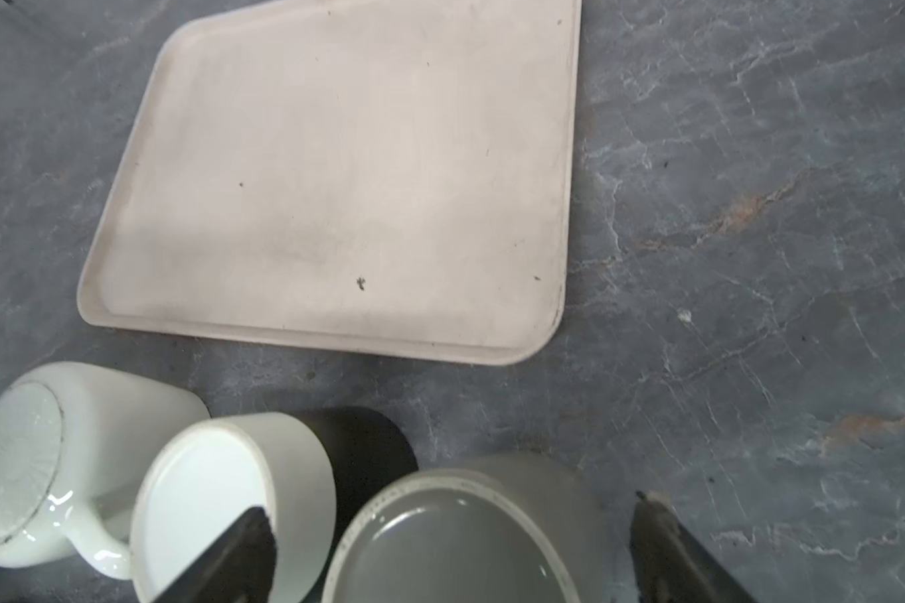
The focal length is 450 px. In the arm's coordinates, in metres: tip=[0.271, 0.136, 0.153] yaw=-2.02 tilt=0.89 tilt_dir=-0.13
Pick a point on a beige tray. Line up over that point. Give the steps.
Beige tray: at (336, 205)
Spot straight below the gripper: (482, 518)
Gap right in the image ≈ -0.130 m
Gap up in the image ≈ 0.168 m
Image right, in the arm's axes = (cos(yaw), sin(yaw)) = (cos(-2.02), sin(-2.02)) = (-0.434, -0.901)
Image up, in the arm's axes = (-sin(yaw), cos(yaw)) = (0.901, -0.434)
Move = gap right * image right + gap up * image up = -0.130 * (-0.434, -0.901) + 0.168 * (0.901, -0.434) = (0.208, 0.044) m
Goal = tip + move = (0.271, 0.136) + (0.208, 0.044) = (0.479, 0.180) m
Length of the move = sqrt(0.208^2 + 0.044^2) = 0.213 m
Already lined up (within 0.02 m)? 0.213 >= 0.02, so no
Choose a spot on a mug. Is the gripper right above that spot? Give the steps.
Mug: at (76, 429)
Spot straight below the gripper: (482, 518)
Gap right in the image ≈ -0.220 m
Gap up in the image ≈ 0.027 m
Image right, in the arm's axes = (cos(yaw), sin(yaw)) = (cos(-2.02), sin(-2.02)) = (-0.434, -0.901)
Image up, in the arm's axes = (-sin(yaw), cos(yaw)) = (0.901, -0.434)
Move = gap right * image right + gap up * image up = -0.220 * (-0.434, -0.901) + 0.027 * (0.901, -0.434) = (0.120, 0.187) m
Goal = tip + move = (0.271, 0.136) + (0.120, 0.187) = (0.391, 0.323) m
Length of the move = sqrt(0.120^2 + 0.187^2) = 0.222 m
Lined up (within 0.02 m)? 0.222 >= 0.02, so no
